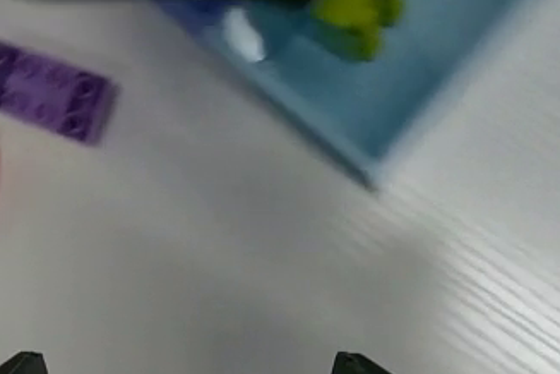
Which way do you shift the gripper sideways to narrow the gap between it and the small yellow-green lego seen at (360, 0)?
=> right
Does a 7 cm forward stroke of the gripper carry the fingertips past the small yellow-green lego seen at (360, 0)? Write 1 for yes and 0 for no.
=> 0
